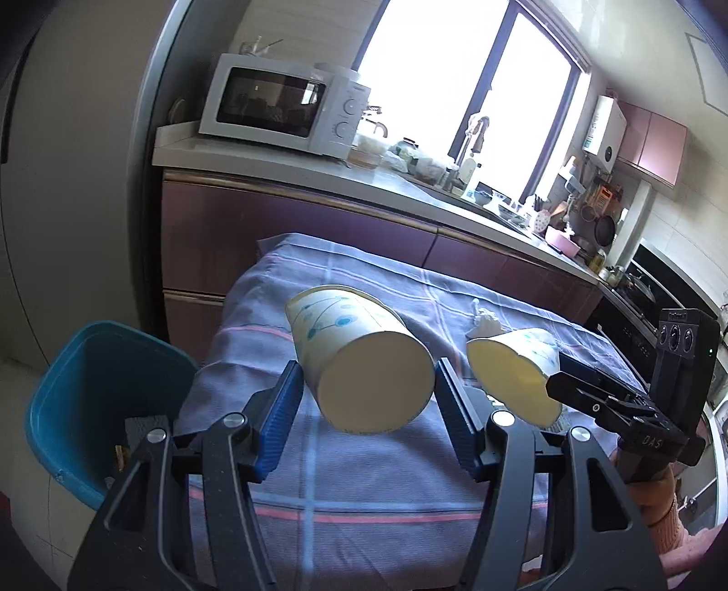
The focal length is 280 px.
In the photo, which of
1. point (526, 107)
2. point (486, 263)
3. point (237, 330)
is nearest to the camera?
point (237, 330)

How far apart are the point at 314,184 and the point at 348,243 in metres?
0.178

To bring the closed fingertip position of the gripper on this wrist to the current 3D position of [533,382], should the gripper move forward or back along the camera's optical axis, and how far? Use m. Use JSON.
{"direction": "forward", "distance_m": 0.030}

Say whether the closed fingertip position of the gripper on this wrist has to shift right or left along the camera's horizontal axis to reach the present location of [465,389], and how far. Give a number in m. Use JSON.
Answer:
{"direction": "right", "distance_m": 0.036}

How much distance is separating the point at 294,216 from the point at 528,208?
63.31 inches

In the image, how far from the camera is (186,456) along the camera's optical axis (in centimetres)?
6.0

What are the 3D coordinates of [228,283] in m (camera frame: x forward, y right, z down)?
(0.661, -0.356, -0.027)

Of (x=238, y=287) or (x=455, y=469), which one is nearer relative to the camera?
(x=455, y=469)

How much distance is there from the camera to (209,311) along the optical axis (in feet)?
2.238

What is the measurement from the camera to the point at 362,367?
4.04 inches

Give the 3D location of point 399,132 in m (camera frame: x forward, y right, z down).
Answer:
(1.183, 0.154, -0.777)

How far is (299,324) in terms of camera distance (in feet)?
0.441

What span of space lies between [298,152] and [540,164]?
5.515ft

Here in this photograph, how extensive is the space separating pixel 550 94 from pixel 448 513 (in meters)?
2.163

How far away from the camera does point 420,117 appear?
3.824 ft

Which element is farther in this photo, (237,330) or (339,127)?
(339,127)

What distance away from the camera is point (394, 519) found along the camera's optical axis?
0.485ft

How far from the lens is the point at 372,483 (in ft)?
0.552

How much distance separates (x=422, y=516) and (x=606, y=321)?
1.802 m

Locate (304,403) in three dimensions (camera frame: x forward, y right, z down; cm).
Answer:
(20.2, -4.8, 8.5)

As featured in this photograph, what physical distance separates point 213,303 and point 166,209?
284mm

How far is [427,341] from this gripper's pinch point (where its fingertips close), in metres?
0.206

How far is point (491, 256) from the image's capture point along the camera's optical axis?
88.2 centimetres

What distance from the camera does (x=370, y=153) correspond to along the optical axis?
0.871 m

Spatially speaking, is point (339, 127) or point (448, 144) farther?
point (448, 144)

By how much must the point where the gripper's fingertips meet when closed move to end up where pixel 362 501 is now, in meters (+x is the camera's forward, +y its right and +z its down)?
(0.024, -0.003, 0.108)

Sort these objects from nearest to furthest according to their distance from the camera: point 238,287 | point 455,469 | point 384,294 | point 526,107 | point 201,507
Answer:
point 201,507 < point 455,469 < point 238,287 < point 384,294 < point 526,107
